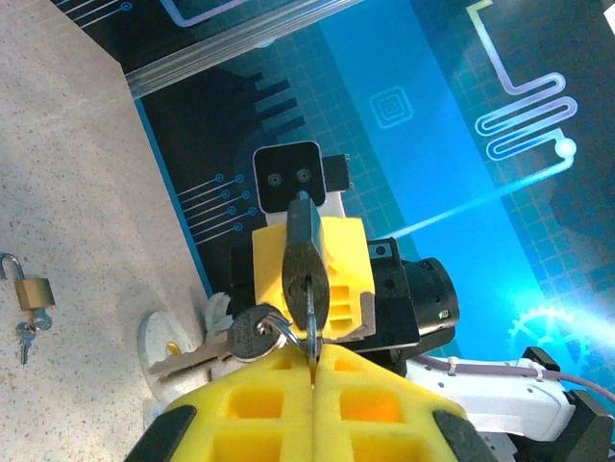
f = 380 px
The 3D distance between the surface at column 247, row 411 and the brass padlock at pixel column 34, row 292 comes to 12in.
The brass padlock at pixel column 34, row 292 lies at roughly 12in from the camera.
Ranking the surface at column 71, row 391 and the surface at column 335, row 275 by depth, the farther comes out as the surface at column 71, row 391.
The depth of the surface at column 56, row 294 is 13in.
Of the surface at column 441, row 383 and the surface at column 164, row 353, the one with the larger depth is the surface at column 164, row 353.
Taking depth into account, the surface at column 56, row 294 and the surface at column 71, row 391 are 3in apart.
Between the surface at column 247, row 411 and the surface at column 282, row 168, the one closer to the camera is the surface at column 247, row 411.
